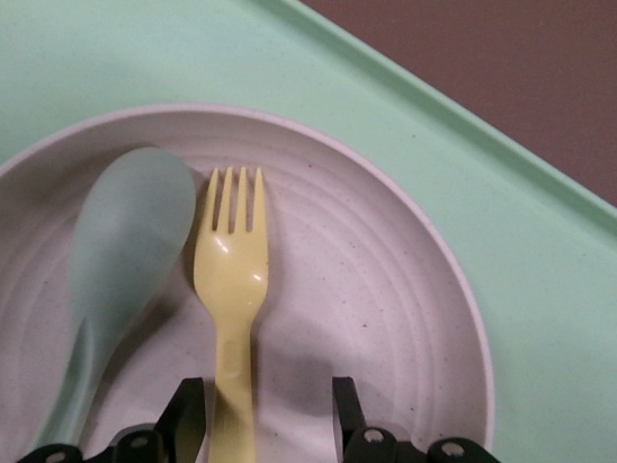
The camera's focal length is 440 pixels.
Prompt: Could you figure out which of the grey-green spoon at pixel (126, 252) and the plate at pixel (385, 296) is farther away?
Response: The plate.

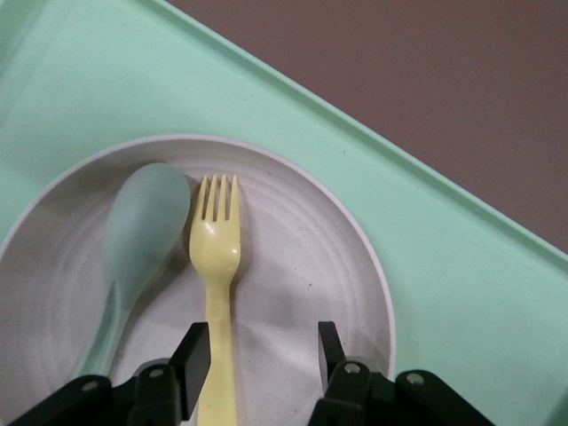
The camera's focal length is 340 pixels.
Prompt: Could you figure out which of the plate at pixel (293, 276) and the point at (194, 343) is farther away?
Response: The plate at pixel (293, 276).

